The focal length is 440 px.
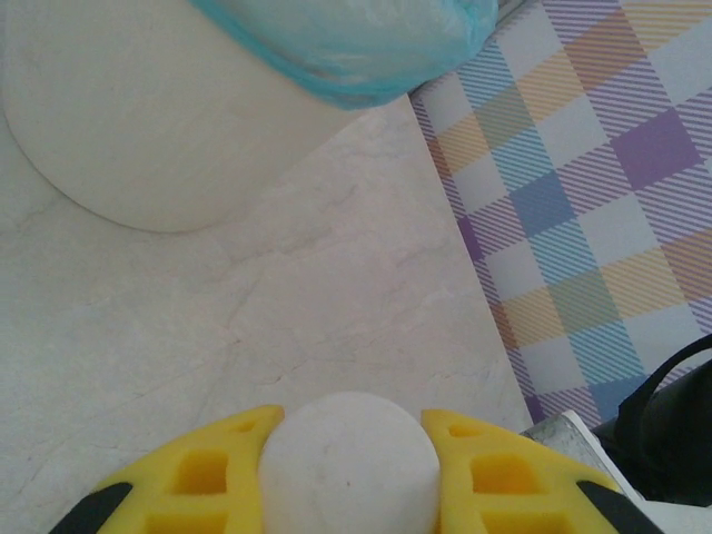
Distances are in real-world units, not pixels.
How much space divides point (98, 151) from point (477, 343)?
1.862 feet

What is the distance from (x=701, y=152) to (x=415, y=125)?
0.431 metres

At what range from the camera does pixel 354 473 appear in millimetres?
70

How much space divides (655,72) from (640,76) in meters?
0.019

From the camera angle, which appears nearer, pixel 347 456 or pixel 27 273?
pixel 347 456

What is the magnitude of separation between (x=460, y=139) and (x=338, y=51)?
27.42 inches

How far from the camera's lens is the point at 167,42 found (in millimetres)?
202

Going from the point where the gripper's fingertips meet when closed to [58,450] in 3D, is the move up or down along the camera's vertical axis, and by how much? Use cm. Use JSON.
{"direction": "down", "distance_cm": 8.5}

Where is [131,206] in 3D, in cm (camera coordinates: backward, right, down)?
(-34.0, -17.1, -4.9)

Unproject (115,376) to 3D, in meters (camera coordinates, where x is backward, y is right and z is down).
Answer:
(-0.324, -0.176, 0.081)

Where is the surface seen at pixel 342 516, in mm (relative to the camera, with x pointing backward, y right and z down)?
(-66, -1, 38)

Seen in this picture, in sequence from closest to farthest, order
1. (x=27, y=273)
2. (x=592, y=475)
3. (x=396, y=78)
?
1. (x=592, y=475)
2. (x=396, y=78)
3. (x=27, y=273)

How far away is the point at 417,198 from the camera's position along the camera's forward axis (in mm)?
711

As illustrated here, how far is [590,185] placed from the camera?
69.1cm

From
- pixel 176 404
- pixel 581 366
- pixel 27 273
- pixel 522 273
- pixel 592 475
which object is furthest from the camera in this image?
pixel 522 273

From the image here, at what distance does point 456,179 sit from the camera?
2.799ft

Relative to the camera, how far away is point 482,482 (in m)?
0.063

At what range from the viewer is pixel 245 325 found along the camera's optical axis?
415 mm

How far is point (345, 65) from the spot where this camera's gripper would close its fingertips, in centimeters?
17.4

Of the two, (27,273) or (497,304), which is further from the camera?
(497,304)

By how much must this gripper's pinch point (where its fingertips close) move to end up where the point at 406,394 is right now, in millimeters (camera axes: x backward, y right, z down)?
(-434, 68, 117)

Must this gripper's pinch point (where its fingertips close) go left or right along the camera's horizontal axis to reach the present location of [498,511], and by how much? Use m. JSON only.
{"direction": "right", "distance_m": 0.020}

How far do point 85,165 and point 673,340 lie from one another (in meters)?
0.754

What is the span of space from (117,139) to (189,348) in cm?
17.9

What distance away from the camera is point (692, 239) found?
606 millimetres

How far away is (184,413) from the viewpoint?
34.8 centimetres

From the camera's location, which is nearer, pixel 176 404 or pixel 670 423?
pixel 670 423
